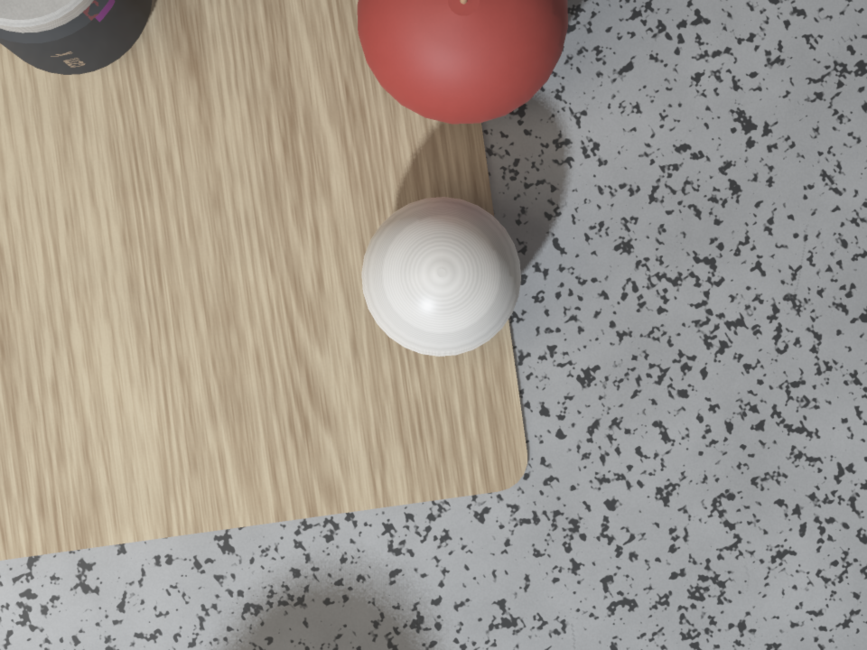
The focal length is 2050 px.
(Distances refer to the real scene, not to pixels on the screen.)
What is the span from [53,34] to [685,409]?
0.27 metres

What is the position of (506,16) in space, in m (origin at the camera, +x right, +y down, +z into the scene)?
(0.025, -0.104, 0.693)

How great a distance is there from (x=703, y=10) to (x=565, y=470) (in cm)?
17.9

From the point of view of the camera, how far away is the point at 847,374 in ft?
2.49

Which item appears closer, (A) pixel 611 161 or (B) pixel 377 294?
(B) pixel 377 294

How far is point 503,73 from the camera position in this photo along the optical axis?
0.70 metres

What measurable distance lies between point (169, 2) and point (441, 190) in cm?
12.3

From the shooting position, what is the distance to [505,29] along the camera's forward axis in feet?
2.28

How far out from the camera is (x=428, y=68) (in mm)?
698

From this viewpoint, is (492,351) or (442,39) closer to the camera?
(442,39)

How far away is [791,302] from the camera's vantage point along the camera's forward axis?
76.0cm

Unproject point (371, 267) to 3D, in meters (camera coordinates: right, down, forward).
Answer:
(-0.022, -0.020, 0.716)

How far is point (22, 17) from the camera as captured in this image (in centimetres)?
66.3

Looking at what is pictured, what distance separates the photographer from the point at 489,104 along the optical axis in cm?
71.0

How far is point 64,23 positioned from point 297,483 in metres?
0.19

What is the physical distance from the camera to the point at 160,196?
75.9cm

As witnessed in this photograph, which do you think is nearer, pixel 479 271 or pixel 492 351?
pixel 479 271

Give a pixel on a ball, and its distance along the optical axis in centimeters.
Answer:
(441, 276), 70.1 centimeters
